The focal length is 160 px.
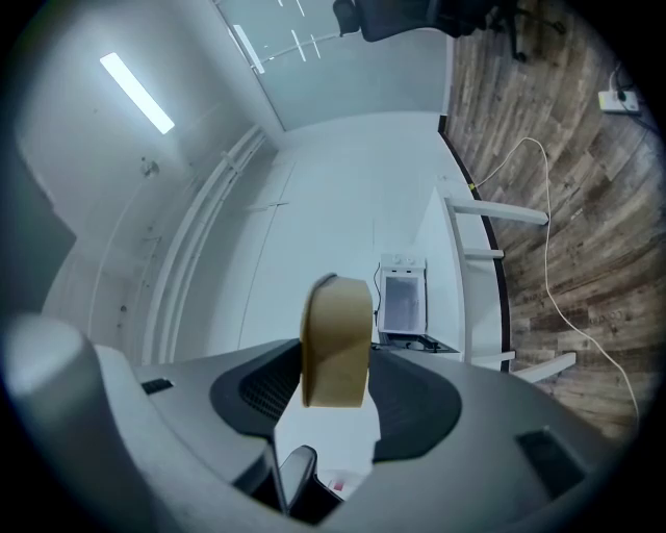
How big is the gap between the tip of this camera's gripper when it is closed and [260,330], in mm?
1570

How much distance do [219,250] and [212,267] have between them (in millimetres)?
261

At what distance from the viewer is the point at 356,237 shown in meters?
1.457

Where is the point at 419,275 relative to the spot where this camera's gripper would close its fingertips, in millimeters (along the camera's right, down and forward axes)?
(519, 15, 761)

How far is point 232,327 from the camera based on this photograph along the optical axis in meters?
1.479

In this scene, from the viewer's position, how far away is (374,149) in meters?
1.886

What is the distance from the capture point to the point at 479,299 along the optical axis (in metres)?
0.941

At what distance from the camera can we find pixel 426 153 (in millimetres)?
1621

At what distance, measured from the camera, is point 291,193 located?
1973 mm

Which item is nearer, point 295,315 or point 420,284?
point 420,284

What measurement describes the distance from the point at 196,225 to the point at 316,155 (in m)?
1.971

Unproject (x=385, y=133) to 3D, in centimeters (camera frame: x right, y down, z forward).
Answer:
(81.1, -204.2, 198.9)

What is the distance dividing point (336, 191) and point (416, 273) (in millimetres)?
1345

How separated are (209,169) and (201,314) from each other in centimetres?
231.8

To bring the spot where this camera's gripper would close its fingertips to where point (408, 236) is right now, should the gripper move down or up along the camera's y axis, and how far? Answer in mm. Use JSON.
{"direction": "up", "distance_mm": 295}

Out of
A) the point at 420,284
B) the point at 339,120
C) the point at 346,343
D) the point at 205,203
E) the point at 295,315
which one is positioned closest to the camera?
the point at 346,343

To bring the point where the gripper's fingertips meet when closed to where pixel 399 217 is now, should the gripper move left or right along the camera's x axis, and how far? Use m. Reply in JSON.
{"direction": "right", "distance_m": 0.631}

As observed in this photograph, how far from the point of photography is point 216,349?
1.433 meters

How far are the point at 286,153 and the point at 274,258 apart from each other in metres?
2.168

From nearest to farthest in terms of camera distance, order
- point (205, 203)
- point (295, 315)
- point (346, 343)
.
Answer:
point (346, 343)
point (295, 315)
point (205, 203)

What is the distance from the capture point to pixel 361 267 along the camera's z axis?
134.4 cm

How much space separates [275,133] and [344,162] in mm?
1668

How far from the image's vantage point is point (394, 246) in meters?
1.323

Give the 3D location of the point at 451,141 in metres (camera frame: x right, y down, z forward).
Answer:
(1.676, -1.757, 1.590)

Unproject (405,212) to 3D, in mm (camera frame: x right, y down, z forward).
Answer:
(691, -493, 1406)

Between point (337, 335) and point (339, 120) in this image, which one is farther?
point (339, 120)

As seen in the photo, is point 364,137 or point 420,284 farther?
point 364,137
